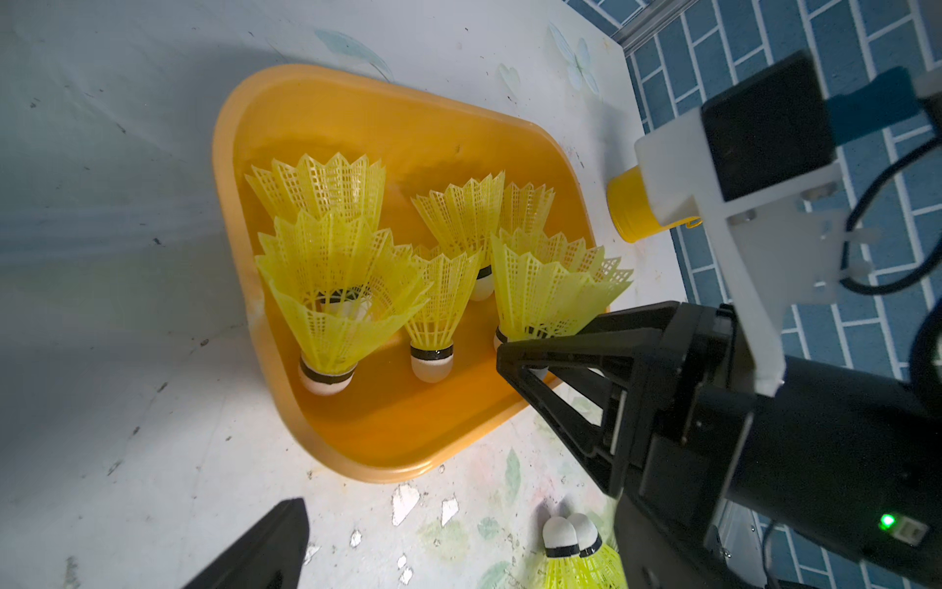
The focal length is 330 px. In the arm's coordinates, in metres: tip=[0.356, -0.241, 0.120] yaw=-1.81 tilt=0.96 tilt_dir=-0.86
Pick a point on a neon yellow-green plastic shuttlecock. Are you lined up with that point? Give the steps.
Neon yellow-green plastic shuttlecock: at (348, 287)
Where the gripper would land if lowered straight down: (389, 478)
Gap right in the picture ≈ -0.011 m
Gap up in the picture ≈ 0.079 m
Picture right, in the arm's axes = (cos(yaw), sin(yaw)) = (cos(-1.81), sin(-1.81)) = (-0.237, -0.972)
Picture up, in the arm's axes = (-sin(yaw), cos(yaw)) = (0.972, -0.237)
Move = gap right × picture right + gap up × picture up = -0.011 × (-0.237, -0.972) + 0.079 × (0.972, -0.237) = (0.079, -0.008) m
Goal = tip + move = (0.356, -0.241) + (0.079, -0.008) = (0.435, -0.249) m
Distance to move = √(0.079² + (-0.008)²) = 0.079 m
Lined up (within 0.02 m)? 0.079 ≥ 0.02, so no
